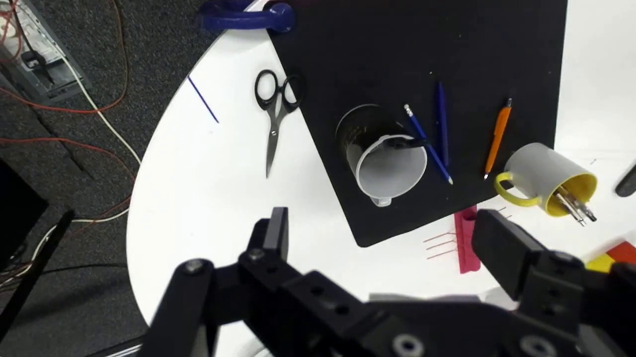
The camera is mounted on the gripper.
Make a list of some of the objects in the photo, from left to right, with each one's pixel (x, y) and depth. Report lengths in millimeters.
1. blue telephone handset: [213, 15], 347 mm
2. black scissors: [269, 105], 431 mm
3. black and white cup: [384, 172], 458 mm
4. blue pen: [440, 99], 469 mm
5. red plastic object: [464, 219], 608 mm
6. black desk mat: [497, 62], 465 mm
7. orange pen: [503, 117], 507 mm
8. white and yellow mug: [537, 170], 535 mm
9. silver pen: [579, 206], 526 mm
10. red and yellow block: [624, 252], 773 mm
11. red plastic object: [625, 252], 772 mm

